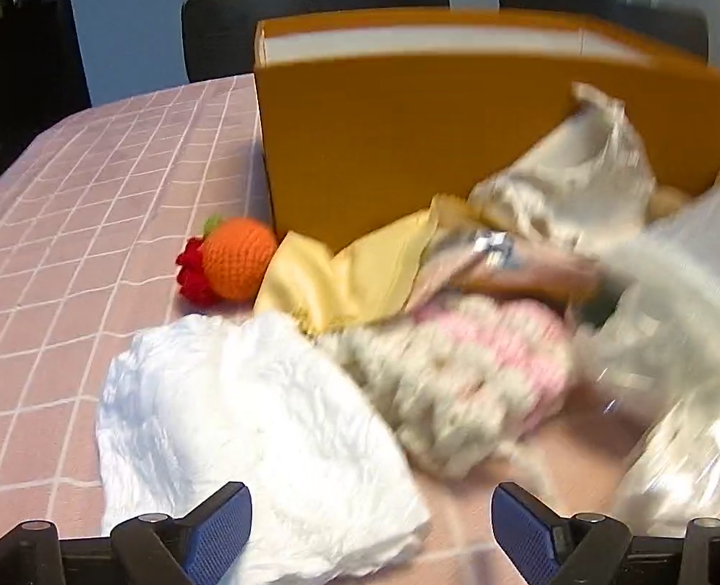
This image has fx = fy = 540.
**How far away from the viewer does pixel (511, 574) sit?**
152 mm

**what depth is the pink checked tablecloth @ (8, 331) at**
272 mm

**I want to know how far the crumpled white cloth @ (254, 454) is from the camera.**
170 mm

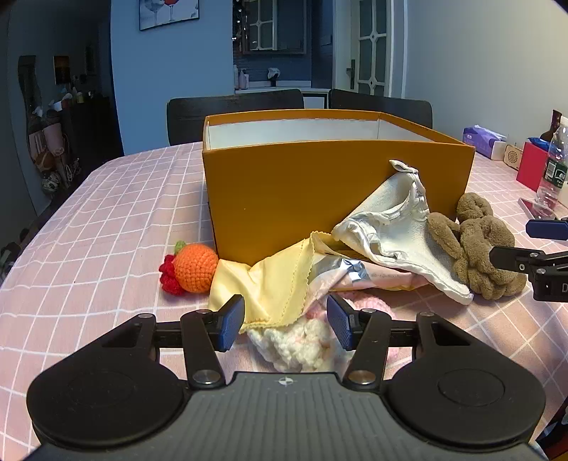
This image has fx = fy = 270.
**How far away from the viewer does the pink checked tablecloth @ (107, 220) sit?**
322 mm

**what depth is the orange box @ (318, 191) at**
212 mm

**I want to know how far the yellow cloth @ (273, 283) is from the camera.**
196 mm

